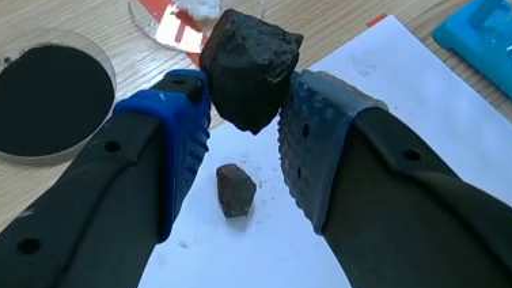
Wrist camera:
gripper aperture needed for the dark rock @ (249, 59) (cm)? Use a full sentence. A gripper closing on the dark rock @ (249, 59) needs an opening of about 2.5 cm.
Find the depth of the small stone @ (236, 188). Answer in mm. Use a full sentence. In this image, the depth of the small stone @ (236, 188) is roughly 267 mm.
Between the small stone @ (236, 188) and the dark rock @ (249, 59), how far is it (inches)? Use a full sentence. A string stretched from the dark rock @ (249, 59) to the small stone @ (236, 188) would measure 5.7 in.
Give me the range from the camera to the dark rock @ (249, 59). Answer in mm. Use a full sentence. Along the camera's viewing axis, the dark rock @ (249, 59) is 134 mm out.
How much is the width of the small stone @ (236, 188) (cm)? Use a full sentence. The real width of the small stone @ (236, 188) is roughly 1.9 cm.
